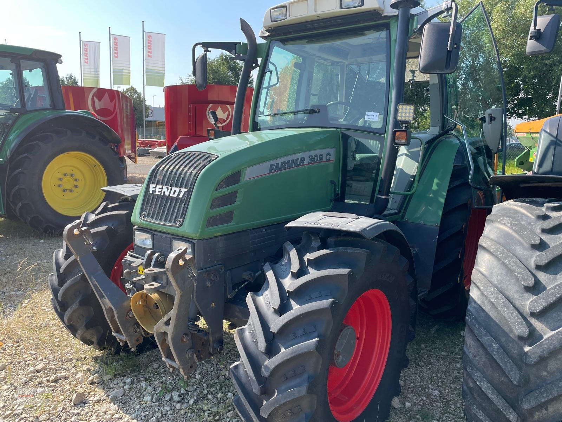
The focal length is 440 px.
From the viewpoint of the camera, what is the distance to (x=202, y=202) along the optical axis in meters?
2.38

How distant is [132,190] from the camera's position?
336 cm

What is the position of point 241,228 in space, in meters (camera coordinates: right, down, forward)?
(-0.23, 0.10, 2.55)

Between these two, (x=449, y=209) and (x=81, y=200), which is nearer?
(x=449, y=209)

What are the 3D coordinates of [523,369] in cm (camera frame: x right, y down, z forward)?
(93, 61, 168)

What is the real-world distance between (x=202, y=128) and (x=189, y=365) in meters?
9.18

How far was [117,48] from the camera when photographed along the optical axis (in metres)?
25.3

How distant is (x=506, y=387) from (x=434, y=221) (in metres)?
1.44

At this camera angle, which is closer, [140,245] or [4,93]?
[140,245]

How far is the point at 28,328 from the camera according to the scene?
361 cm

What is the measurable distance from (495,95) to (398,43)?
4.66ft

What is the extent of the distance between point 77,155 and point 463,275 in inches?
219

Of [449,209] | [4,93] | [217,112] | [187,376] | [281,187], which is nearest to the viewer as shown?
[187,376]

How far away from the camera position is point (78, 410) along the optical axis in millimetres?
2635

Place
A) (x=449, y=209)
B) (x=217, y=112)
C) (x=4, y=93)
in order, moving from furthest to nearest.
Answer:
(x=217, y=112), (x=4, y=93), (x=449, y=209)

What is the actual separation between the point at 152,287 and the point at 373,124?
1.76 m

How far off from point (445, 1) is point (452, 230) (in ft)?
4.97

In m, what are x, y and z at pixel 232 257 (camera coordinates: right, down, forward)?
(-0.28, 0.27, 2.54)

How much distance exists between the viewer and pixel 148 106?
58031mm

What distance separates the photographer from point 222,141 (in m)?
2.84

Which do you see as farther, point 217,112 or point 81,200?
point 217,112

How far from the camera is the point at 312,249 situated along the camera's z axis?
2258 mm

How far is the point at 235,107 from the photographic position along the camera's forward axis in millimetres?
3738
